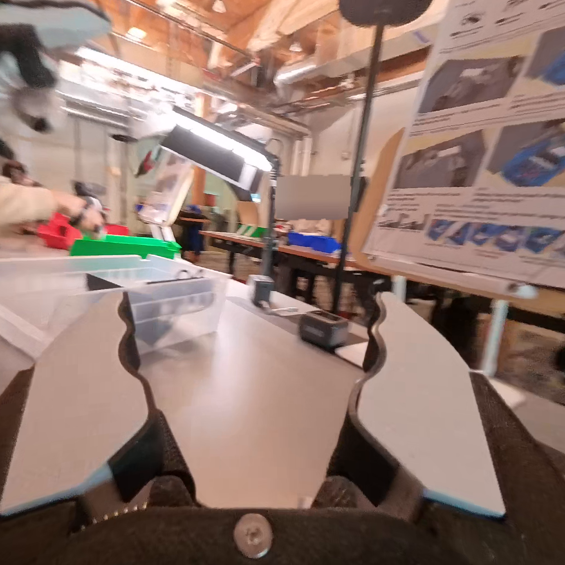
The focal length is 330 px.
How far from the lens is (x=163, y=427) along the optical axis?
0.26 metres

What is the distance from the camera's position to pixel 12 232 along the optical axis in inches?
55.74

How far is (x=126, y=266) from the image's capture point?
60.7 centimetres

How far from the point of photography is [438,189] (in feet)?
1.64

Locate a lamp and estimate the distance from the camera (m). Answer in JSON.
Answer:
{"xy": [221, 154], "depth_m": 0.871}

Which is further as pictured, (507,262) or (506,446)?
(507,262)

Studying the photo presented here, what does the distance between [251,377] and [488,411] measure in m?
0.37

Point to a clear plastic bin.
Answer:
(181, 315)

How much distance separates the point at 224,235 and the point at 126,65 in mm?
2921

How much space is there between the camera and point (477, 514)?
0.187ft

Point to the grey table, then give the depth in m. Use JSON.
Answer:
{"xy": [243, 404], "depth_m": 0.355}

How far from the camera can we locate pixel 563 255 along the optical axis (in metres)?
0.38

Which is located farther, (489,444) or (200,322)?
(200,322)

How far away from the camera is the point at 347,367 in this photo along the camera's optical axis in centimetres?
50.2

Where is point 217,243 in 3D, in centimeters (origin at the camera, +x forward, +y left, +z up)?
(338.8, 68.7, 38.3)

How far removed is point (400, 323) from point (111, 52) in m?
5.30

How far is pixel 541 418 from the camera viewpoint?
434mm

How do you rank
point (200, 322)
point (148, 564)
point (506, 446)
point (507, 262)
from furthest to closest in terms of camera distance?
point (200, 322) → point (507, 262) → point (506, 446) → point (148, 564)

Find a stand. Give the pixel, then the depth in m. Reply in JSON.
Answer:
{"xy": [523, 137], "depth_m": 0.442}

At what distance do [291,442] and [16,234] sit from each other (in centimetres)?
166.0

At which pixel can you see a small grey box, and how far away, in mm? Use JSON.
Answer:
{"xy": [323, 330], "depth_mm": 556}

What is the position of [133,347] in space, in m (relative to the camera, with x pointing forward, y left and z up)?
(0.095, 0.046, -0.020)
